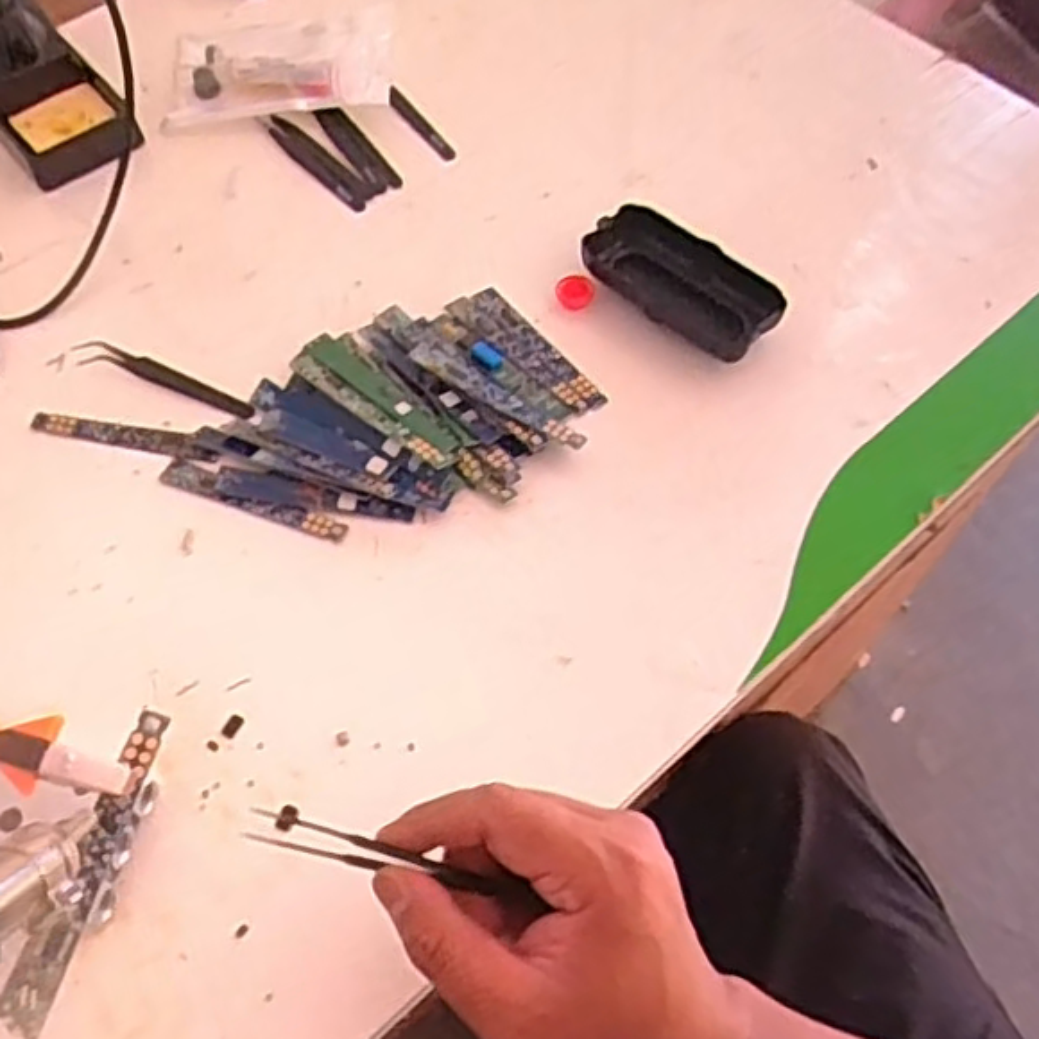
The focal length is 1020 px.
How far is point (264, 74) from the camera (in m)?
0.65
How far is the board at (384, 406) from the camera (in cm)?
51.8
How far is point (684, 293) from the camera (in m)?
0.54
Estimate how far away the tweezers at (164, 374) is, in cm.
53.9
